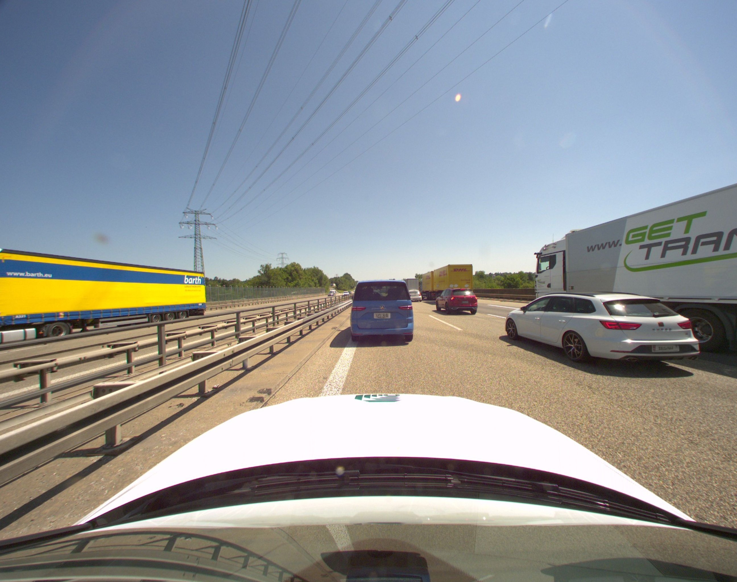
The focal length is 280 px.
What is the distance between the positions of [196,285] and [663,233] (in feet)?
92.4

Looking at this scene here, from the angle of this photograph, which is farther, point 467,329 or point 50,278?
point 50,278

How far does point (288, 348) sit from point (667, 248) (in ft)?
33.3

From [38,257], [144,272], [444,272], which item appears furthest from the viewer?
[444,272]

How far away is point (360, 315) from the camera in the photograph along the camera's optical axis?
310 inches

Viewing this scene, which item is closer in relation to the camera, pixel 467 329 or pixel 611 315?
pixel 611 315

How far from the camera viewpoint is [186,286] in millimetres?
22408

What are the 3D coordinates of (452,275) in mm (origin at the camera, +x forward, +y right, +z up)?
(28450, 8091, 1410)

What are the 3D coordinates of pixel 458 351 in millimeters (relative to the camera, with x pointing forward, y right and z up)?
(6843, 2100, -1513)

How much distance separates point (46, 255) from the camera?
42.3 feet

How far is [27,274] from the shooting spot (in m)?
12.2

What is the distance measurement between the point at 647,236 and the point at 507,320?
4.29m

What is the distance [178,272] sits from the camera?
21.5 meters

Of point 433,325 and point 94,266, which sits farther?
point 94,266

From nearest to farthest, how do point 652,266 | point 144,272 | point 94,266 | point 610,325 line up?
point 610,325 < point 652,266 < point 94,266 < point 144,272

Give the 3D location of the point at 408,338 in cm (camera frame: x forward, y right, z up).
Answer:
(809, 103, -144)

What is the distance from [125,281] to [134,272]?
3.02 ft

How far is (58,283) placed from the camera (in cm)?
1330

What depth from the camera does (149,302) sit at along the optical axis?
1862 cm

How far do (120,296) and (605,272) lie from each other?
941 inches

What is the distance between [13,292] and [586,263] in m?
22.9

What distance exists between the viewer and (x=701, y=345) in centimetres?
476

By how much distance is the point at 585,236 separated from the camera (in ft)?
32.1
